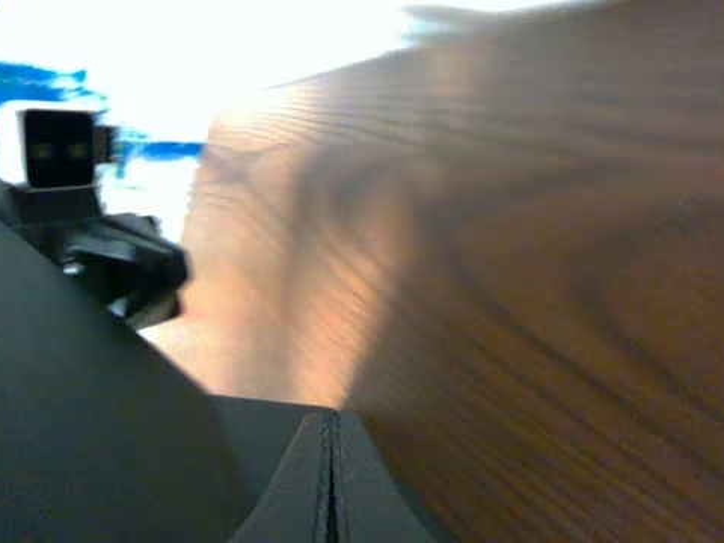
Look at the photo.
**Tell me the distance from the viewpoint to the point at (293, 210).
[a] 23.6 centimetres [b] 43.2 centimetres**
[b]

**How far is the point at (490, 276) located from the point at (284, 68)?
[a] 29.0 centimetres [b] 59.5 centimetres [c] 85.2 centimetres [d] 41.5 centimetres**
[d]

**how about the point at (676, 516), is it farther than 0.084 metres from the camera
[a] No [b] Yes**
[b]

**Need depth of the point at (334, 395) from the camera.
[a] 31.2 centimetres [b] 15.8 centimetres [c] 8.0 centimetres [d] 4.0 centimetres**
[a]

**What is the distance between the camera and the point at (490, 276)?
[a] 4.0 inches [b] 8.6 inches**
[b]

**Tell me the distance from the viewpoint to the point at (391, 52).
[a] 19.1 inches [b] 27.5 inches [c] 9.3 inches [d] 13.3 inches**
[d]

